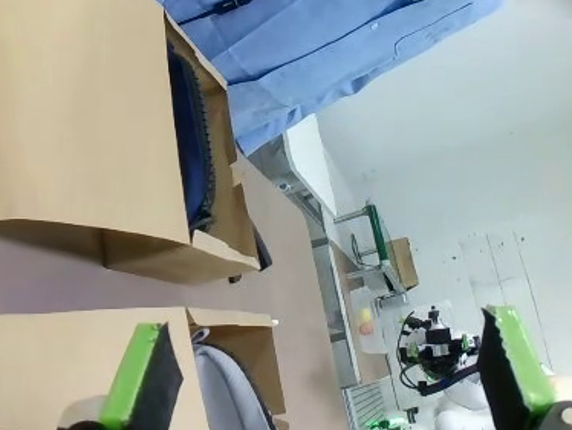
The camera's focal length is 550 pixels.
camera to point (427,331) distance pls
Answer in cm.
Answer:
106.3 cm.
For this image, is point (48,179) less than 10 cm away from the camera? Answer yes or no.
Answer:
No.
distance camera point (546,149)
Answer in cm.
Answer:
413.2 cm.
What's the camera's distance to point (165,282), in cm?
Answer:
56.8 cm.
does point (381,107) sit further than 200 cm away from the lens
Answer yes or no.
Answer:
Yes.
